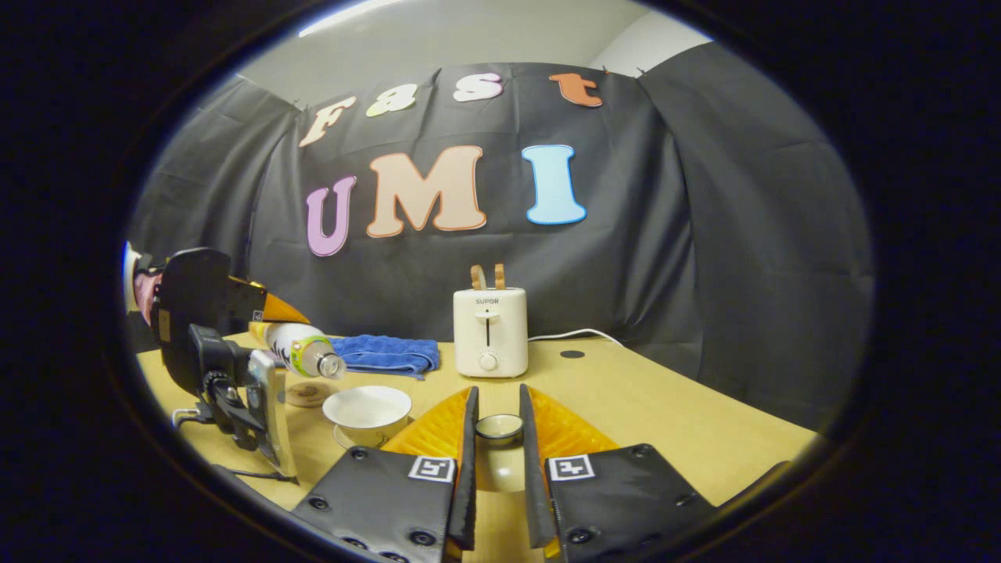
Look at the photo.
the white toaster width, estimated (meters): 0.130
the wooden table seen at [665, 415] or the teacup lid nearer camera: teacup lid
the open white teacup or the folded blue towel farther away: folded blue towel
